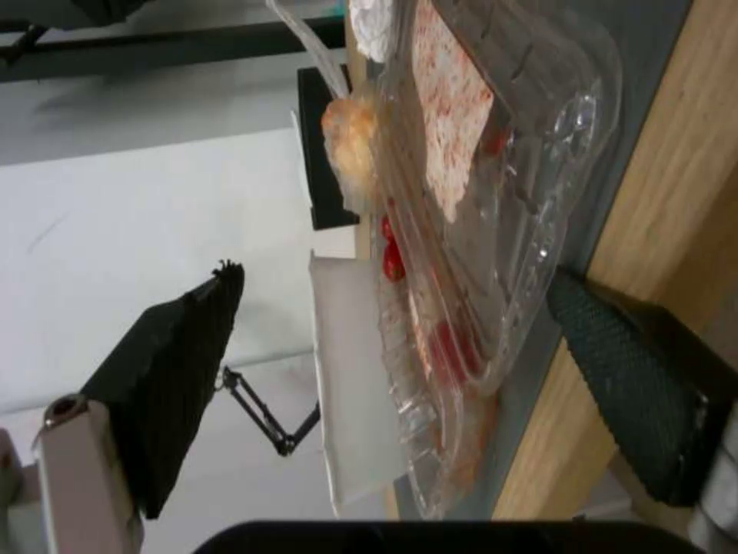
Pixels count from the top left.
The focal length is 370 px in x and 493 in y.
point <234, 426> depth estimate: 46.2 in
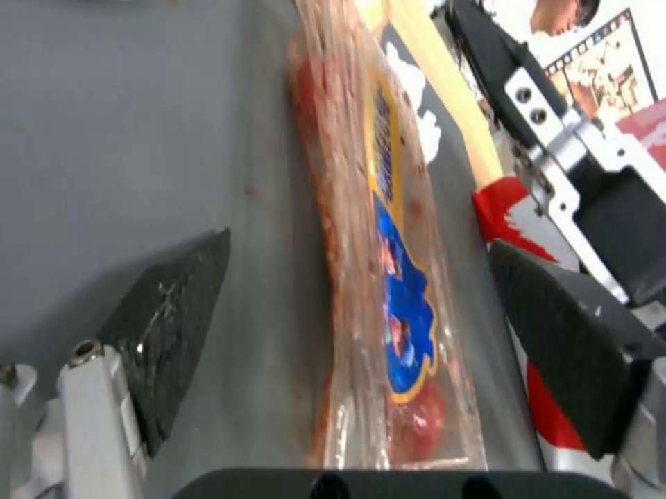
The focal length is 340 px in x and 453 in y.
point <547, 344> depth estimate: 3.8 in
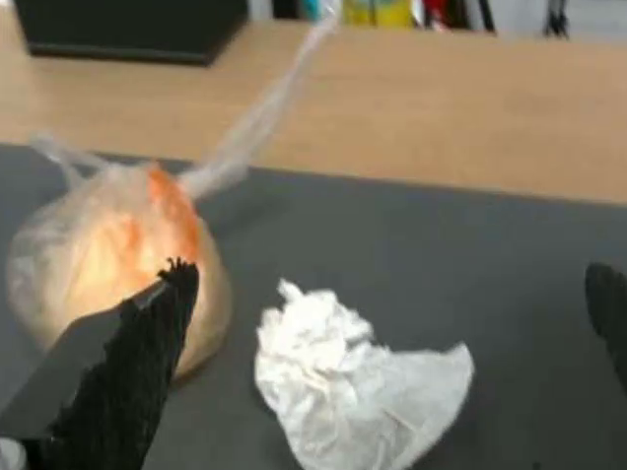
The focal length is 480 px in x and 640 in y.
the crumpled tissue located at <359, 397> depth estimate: 7.8 in
